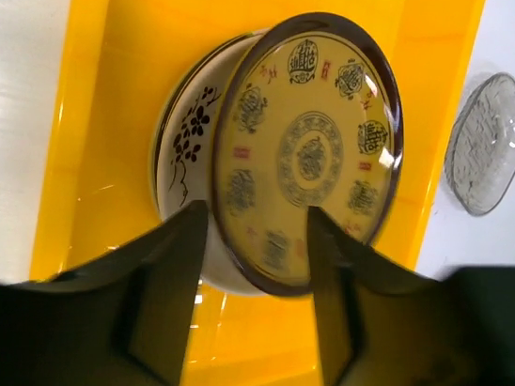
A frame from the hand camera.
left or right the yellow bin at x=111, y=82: left
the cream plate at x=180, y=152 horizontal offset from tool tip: 0.035m to the left
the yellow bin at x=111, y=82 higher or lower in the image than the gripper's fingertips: higher
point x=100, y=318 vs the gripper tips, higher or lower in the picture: lower
